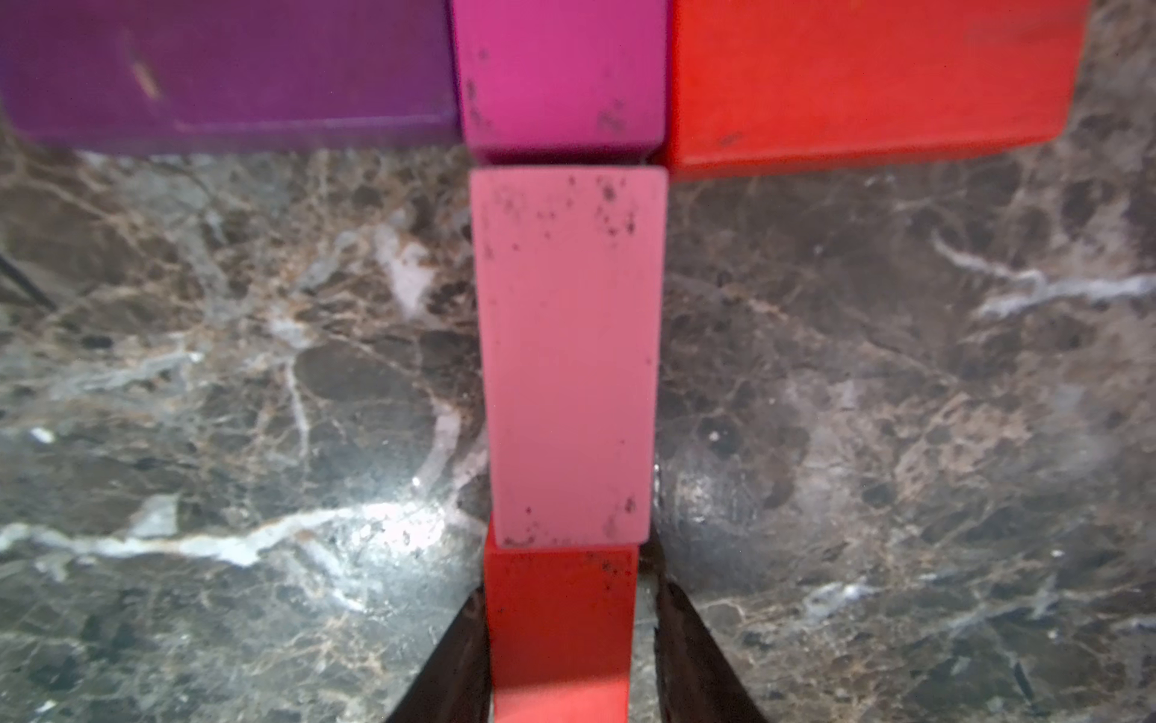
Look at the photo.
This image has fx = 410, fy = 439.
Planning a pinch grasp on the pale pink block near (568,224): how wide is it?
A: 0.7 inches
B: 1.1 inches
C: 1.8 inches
B: 1.1 inches
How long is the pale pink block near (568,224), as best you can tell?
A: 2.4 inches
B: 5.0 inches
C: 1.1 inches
A: 2.4 inches
